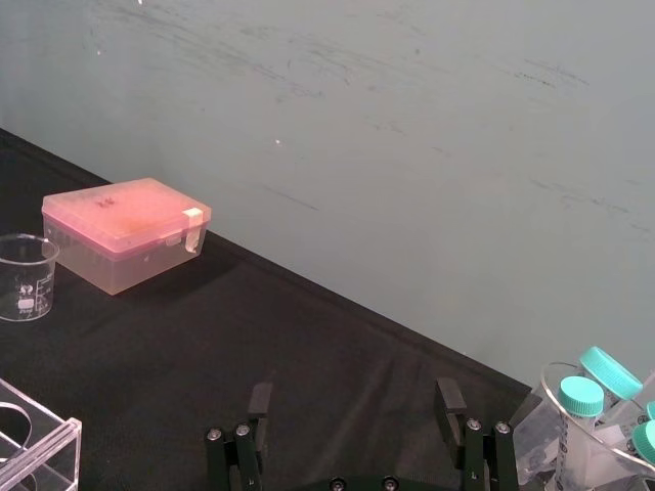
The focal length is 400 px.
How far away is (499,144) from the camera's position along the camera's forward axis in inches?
23.17

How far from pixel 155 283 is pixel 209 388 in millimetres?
125

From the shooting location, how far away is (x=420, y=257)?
0.69 metres

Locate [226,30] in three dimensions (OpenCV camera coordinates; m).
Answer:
(-0.175, -0.370, 0.666)

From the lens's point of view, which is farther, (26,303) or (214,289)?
(214,289)

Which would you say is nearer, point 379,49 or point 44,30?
point 379,49

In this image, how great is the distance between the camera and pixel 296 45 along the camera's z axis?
638 mm

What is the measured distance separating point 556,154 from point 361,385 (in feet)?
1.48

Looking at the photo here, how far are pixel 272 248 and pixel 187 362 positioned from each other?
1.631ft

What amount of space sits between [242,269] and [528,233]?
443 millimetres

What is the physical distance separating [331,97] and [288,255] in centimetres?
29.6

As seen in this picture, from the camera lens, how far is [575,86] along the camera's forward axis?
53.5cm

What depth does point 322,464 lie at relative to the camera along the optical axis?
25.6 cm

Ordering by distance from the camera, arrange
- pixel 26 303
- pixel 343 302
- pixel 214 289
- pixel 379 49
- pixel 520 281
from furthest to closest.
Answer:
pixel 520 281, pixel 379 49, pixel 343 302, pixel 214 289, pixel 26 303

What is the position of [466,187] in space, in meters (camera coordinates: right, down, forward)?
(0.208, -0.100, 0.623)

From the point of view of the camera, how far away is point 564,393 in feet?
0.74

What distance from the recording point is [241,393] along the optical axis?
11.13 inches

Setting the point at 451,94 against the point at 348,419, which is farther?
the point at 451,94

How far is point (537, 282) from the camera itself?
635mm

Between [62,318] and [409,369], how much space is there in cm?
28.3

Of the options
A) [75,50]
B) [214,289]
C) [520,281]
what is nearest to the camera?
[214,289]

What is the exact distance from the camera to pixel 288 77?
65.9cm

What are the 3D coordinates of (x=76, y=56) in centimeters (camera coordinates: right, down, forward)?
(-50.0, -38.3, 78.1)
